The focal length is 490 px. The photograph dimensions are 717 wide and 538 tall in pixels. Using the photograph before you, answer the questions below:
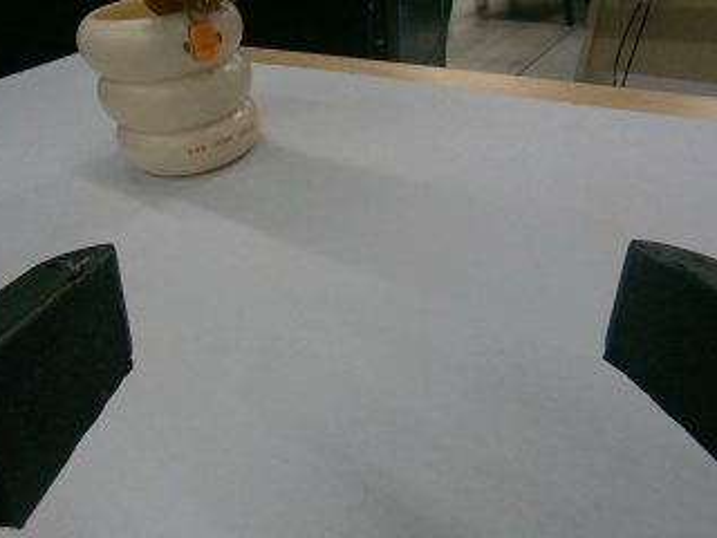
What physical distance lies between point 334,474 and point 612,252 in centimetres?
16.6

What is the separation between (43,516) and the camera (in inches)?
6.04

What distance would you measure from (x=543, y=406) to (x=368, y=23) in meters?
1.656

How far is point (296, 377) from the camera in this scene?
0.191 metres

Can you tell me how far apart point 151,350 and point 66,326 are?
146 millimetres

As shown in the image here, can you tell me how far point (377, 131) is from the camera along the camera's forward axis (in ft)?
1.194

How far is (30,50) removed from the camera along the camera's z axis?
1.125 meters

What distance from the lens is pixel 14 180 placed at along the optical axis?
13.65 inches

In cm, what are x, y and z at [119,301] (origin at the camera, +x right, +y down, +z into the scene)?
(-4.3, 0.6, 8.6)

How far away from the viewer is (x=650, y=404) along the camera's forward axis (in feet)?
0.562

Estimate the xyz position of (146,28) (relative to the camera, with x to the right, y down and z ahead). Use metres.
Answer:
(-0.120, -0.137, 0.269)

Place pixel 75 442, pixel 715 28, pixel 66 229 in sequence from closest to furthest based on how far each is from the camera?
pixel 75 442 → pixel 66 229 → pixel 715 28

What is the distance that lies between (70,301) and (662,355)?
0.313ft

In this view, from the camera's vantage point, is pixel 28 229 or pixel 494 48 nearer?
pixel 28 229

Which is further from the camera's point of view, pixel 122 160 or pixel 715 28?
pixel 715 28

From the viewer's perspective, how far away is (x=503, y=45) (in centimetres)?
274.8

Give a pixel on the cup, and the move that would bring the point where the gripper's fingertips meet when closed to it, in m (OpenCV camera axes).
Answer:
(173, 101), offset (-0.116, -0.109, 0.180)

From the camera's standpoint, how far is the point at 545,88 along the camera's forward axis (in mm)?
455
